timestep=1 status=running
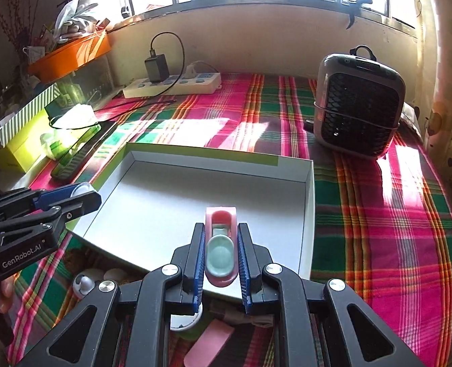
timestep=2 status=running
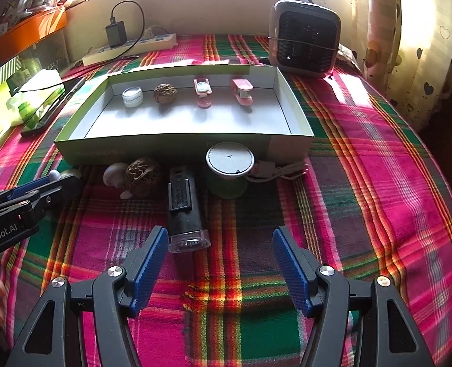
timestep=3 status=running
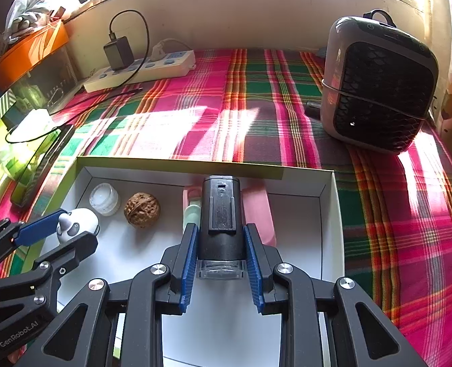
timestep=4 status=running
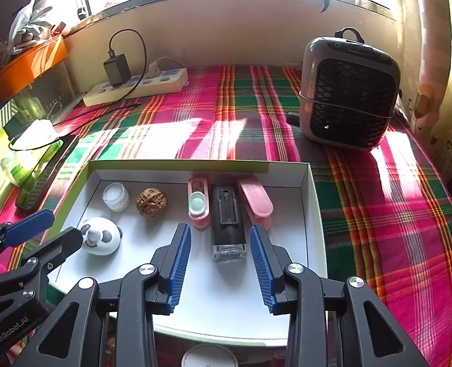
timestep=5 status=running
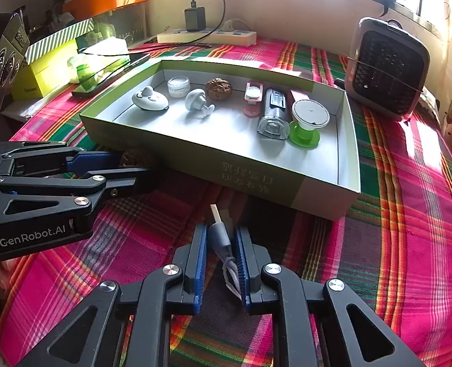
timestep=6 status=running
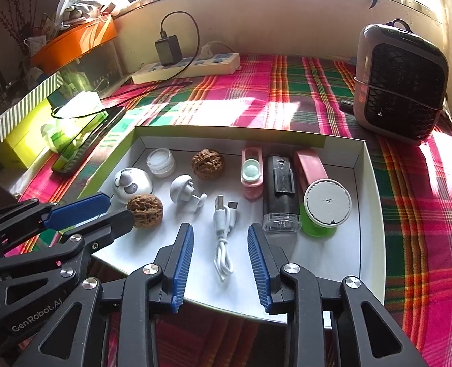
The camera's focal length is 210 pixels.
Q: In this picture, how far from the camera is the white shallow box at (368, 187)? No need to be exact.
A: 5 inches.
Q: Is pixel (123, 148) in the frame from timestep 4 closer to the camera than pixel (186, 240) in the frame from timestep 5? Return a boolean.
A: False
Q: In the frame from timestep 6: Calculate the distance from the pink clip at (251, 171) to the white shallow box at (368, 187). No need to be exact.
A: 4 inches.
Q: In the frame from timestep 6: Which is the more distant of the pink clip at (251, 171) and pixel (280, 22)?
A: Pixel (280, 22).
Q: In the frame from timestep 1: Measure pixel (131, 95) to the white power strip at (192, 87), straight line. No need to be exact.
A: 7 inches.
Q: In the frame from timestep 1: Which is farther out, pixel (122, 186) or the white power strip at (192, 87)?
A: The white power strip at (192, 87).
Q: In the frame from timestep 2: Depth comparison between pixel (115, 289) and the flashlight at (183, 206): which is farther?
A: The flashlight at (183, 206).
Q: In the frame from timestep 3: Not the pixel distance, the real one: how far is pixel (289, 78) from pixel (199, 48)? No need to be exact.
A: 9 inches.
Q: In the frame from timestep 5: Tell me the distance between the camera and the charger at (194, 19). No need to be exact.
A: 15 inches.
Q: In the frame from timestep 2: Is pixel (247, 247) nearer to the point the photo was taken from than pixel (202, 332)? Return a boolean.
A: False
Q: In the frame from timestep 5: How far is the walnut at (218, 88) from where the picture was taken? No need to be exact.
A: 8 inches.
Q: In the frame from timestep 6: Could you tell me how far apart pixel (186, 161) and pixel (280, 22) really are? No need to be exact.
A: 16 inches.
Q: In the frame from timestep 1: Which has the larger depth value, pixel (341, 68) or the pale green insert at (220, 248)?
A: Pixel (341, 68).
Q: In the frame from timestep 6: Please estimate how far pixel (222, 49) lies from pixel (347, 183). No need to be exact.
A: 17 inches.
